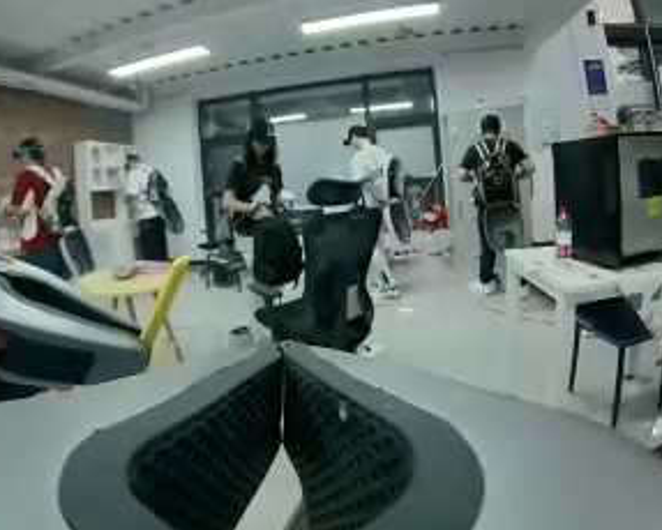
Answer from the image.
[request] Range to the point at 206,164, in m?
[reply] About 4.69 m.
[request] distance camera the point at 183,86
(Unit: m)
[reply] About 4.35 m.
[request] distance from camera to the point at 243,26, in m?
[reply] About 3.06 m.
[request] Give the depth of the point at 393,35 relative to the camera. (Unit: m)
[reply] About 3.72 m.
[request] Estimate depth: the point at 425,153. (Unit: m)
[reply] About 4.51 m.
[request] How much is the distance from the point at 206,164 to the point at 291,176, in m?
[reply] About 1.29 m.
